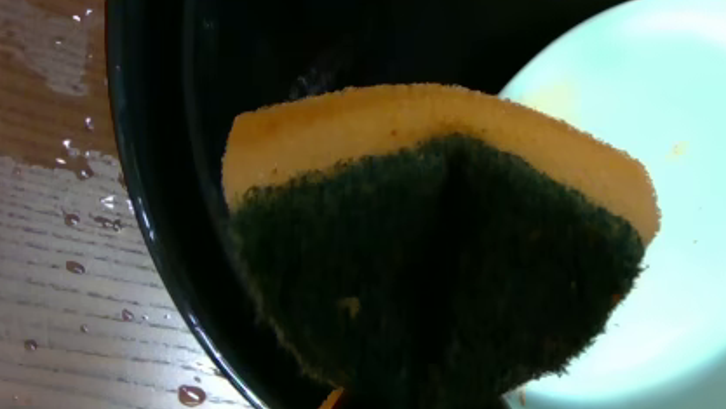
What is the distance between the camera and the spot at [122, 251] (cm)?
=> 19.2cm
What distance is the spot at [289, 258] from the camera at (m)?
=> 0.068m
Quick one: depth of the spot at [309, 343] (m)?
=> 0.071m
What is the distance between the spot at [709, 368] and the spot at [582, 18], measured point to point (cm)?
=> 17.2cm
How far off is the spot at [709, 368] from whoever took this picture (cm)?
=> 24.5cm
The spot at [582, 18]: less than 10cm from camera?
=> No
